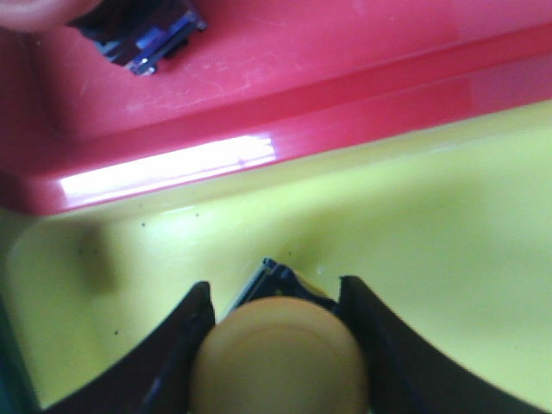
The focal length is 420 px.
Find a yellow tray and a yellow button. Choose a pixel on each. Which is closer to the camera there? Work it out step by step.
Yellow tray: at (448, 224), depth ≈ 17.0 cm
Yellow button: at (280, 357), depth ≈ 8.6 cm
Comparison: 8.6 < 17.0
Closer: yellow button
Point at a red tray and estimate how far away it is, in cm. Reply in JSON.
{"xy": [345, 86], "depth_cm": 14.9}
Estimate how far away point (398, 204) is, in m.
0.171
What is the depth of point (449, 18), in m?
0.156
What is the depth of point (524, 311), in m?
0.173
